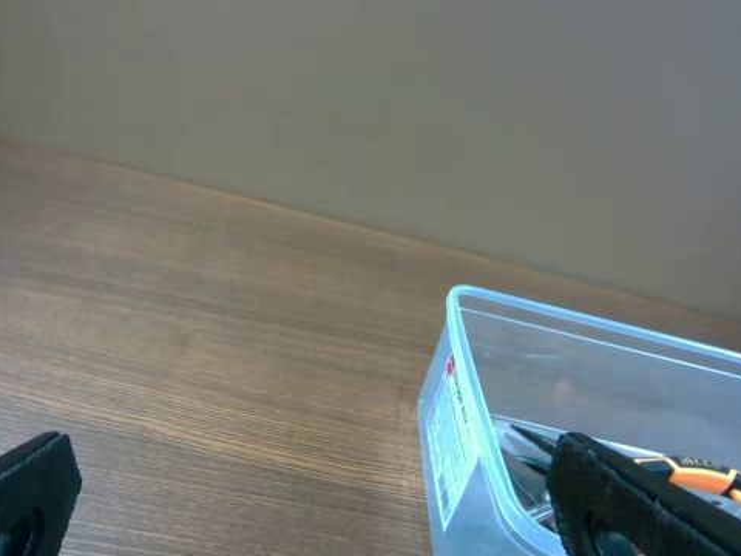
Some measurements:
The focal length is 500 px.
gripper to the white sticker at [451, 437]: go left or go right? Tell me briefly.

Should be right.

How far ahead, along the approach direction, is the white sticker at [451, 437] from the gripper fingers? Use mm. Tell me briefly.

130 millimetres.

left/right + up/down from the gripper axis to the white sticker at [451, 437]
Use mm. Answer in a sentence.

It's 71 millimetres right and 119 millimetres down.

